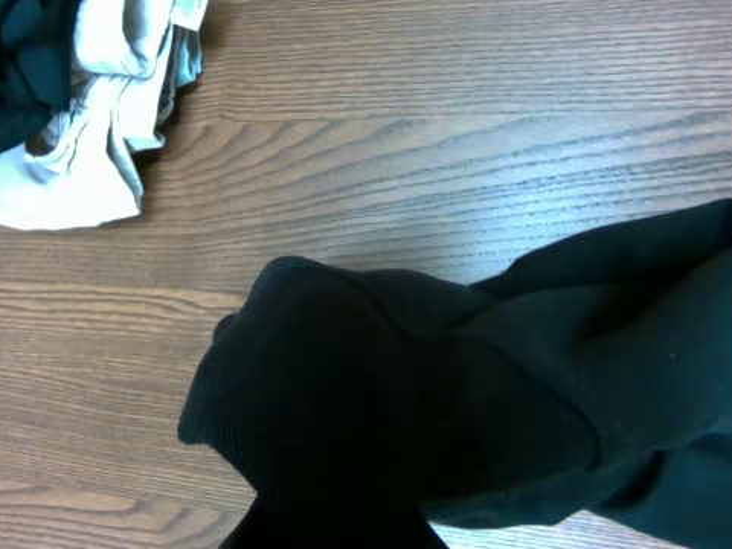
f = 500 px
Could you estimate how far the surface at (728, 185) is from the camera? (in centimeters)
30.6 cm

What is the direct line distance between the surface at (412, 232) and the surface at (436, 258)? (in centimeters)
2.4 cm

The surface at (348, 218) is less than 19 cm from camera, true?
no

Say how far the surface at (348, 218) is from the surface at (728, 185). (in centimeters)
23.3 cm

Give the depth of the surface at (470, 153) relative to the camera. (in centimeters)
33.0 cm

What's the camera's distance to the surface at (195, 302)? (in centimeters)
36.0 cm

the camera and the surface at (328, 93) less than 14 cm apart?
no

